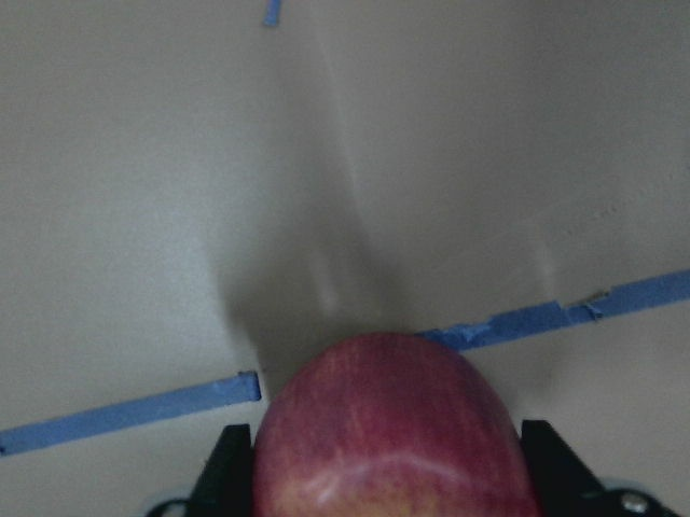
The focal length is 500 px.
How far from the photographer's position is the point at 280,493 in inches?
4.89

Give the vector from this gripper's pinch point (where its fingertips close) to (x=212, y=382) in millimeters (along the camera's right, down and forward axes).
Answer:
(-55, -18, 0)

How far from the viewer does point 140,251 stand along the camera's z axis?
0.147 m

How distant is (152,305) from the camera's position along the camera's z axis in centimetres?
15.2

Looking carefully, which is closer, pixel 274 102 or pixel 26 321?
pixel 274 102

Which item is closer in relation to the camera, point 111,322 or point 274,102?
point 274,102

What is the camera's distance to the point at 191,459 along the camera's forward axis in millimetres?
170

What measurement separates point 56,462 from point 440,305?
0.141 m

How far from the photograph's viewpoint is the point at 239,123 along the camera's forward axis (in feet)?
0.443

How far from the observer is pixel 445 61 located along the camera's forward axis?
129 millimetres

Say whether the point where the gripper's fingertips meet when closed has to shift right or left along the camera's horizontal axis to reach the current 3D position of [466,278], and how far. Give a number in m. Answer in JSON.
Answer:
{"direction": "right", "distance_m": 0.023}

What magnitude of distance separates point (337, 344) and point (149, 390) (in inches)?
2.51

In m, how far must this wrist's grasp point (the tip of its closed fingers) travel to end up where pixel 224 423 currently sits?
0.052

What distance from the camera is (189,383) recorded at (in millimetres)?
161

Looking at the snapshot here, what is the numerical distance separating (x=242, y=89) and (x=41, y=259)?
7.9cm

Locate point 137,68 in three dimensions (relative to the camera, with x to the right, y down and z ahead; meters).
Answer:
(-0.055, -0.050, 0.131)

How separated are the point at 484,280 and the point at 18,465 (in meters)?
0.169

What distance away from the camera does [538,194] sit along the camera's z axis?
14.0 cm

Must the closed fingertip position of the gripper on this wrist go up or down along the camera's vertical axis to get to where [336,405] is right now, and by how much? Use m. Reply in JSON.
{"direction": "up", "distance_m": 0.019}

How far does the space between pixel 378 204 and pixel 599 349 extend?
8.3cm

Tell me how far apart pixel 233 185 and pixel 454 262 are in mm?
67

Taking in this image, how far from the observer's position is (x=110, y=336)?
0.156m

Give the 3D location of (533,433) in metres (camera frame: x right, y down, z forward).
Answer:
(0.051, 0.048, 0.139)

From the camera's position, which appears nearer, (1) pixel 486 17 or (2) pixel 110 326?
(1) pixel 486 17

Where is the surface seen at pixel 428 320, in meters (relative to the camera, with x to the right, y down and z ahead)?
(0.025, 0.019, 0.152)
